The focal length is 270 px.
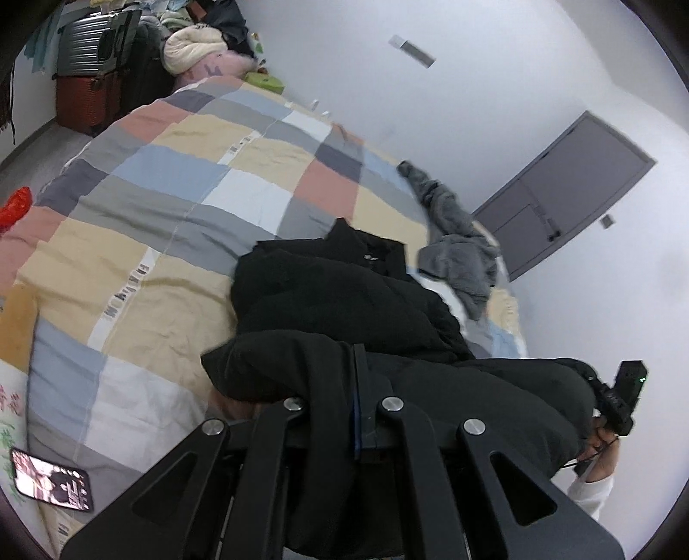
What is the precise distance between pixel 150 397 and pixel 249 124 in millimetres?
802

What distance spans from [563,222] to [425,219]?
131.4cm

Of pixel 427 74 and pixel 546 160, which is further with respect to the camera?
pixel 546 160

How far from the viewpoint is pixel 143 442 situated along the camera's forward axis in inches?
9.14

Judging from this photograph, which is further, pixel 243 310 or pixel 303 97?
pixel 303 97

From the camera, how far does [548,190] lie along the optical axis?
151.6cm

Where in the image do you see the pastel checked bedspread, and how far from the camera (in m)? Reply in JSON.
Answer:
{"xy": [181, 181], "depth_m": 0.479}

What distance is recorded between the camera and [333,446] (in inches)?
2.79

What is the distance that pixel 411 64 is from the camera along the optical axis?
1.353 metres

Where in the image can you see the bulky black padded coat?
(345, 302)

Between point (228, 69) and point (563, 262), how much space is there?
2.479 metres

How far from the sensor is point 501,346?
86.4 cm

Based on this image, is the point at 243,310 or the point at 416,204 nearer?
the point at 243,310

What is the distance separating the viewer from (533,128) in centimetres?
149.3

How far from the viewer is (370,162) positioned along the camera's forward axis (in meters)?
1.008

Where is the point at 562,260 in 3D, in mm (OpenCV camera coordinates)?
(1468, -159, 1297)

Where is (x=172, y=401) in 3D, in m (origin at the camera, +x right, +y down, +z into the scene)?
(-0.241, 0.166, 0.294)

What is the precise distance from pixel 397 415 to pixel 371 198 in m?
0.859

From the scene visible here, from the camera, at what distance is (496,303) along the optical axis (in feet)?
3.201
